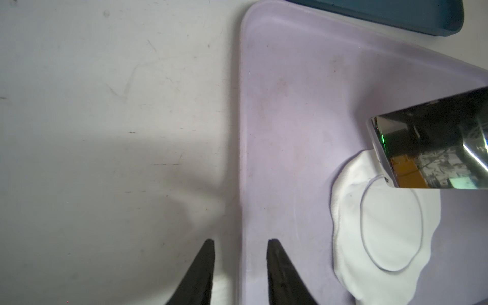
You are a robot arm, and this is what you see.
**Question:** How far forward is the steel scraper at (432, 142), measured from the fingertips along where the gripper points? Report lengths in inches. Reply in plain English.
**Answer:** The gripper's remaining advance to be level with the steel scraper at (432, 142) is 2 in.

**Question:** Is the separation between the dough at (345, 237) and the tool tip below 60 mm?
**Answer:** no

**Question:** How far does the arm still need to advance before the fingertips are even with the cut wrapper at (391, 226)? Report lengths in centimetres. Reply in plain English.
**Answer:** Along the gripper's pointing direction, the cut wrapper at (391, 226) lies ahead of the fingertips by 5 cm.

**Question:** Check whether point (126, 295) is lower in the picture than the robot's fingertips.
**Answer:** Yes.

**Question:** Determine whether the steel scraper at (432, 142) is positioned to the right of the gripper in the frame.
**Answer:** yes

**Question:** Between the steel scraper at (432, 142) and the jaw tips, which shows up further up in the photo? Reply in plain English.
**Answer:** In the photo, the steel scraper at (432, 142) appears further up.

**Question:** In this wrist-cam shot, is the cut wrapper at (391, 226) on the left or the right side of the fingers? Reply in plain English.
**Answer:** The cut wrapper at (391, 226) lies to the gripper's right.

